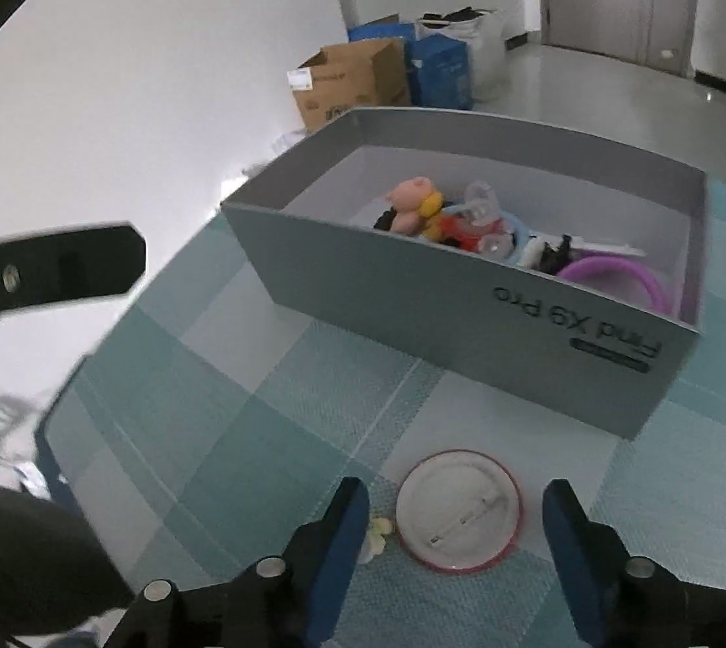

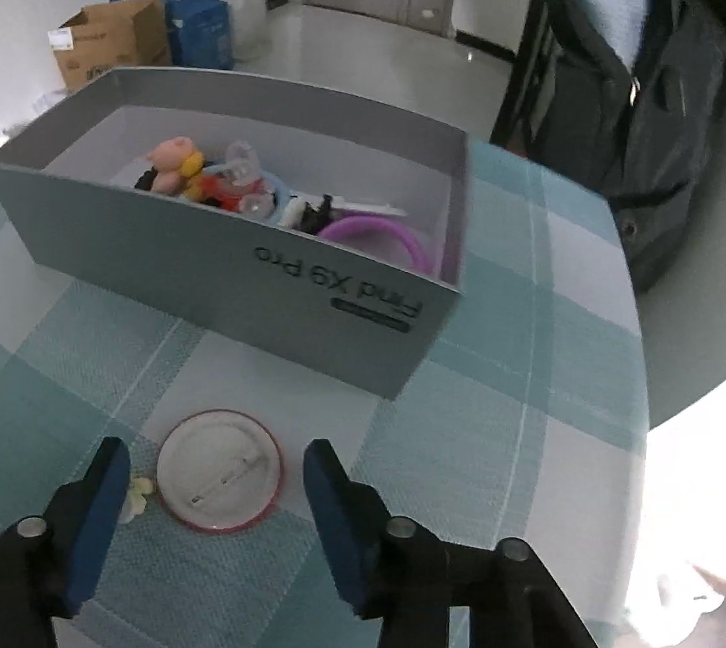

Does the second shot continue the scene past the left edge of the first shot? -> no
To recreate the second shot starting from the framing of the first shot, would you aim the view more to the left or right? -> right
